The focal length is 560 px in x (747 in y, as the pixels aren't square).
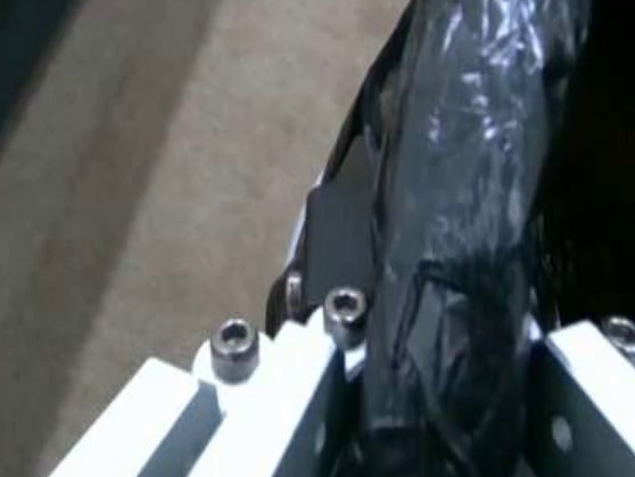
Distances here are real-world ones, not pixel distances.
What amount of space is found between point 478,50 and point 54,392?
475mm

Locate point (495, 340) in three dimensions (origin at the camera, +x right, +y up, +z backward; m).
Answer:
(0.024, -0.010, -0.075)

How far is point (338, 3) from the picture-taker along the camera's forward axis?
695 mm

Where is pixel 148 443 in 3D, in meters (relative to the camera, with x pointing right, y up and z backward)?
(-0.022, -0.020, -0.075)

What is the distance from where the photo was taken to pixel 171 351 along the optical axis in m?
0.495

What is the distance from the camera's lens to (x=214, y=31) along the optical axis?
2.162 ft

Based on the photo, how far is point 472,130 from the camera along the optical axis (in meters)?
0.077

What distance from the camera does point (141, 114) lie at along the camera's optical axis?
601 millimetres

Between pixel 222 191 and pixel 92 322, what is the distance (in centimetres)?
15.2

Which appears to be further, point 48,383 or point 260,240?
point 260,240

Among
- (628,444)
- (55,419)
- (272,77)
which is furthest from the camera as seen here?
(272,77)

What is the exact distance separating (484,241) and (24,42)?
0.607 meters

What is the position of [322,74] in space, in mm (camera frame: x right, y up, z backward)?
(6, 145, -645)

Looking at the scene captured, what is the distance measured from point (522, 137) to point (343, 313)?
3.6cm

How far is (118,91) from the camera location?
61.1 cm

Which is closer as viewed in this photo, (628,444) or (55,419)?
(628,444)

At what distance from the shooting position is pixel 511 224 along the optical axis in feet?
0.244

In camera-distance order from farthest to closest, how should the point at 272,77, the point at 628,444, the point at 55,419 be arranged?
the point at 272,77
the point at 55,419
the point at 628,444

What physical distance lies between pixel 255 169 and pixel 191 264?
0.103m

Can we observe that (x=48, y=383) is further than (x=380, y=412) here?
Yes

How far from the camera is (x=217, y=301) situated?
518 millimetres

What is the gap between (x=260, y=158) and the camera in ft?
1.927
